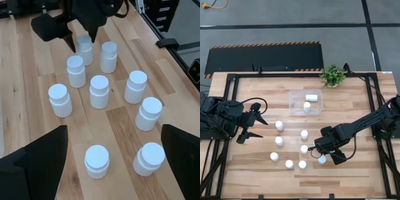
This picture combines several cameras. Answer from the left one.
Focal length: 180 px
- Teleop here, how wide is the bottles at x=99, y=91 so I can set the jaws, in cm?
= 3.8
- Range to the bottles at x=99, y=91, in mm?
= 349
